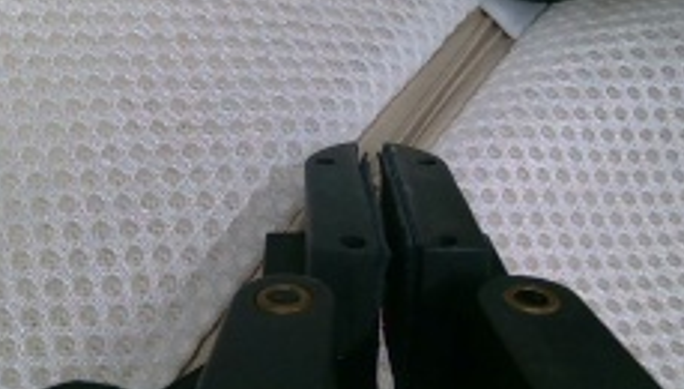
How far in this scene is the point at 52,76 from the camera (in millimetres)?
116

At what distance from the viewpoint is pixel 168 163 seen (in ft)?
0.379

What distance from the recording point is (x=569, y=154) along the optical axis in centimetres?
13.4

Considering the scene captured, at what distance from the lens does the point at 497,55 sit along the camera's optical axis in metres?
0.143

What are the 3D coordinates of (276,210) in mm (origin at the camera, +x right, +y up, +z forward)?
(-12, -3, 119)

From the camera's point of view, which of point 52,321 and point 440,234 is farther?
point 52,321

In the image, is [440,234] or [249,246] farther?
[249,246]

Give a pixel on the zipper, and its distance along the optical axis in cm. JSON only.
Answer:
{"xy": [440, 88], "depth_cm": 13.6}

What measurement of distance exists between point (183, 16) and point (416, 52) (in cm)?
4.8

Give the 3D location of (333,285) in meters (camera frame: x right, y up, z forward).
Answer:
(-0.001, -0.011, 0.079)

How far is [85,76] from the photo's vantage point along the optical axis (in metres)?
0.117

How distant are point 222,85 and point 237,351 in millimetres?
73

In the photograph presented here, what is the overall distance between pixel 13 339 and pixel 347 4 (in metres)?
0.090

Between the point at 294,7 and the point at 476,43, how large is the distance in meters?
0.040

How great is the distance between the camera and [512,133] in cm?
13.4

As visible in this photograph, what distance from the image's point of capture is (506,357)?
0.063 metres

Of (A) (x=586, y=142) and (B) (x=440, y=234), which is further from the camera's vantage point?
(A) (x=586, y=142)

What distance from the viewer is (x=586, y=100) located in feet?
0.453
